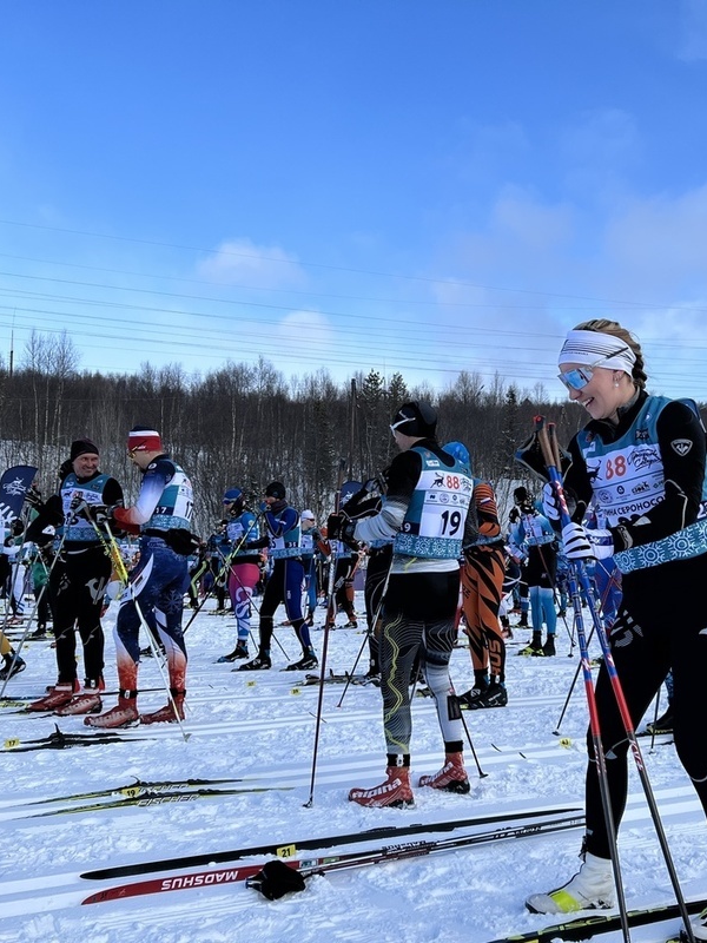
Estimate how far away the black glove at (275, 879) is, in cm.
323.6
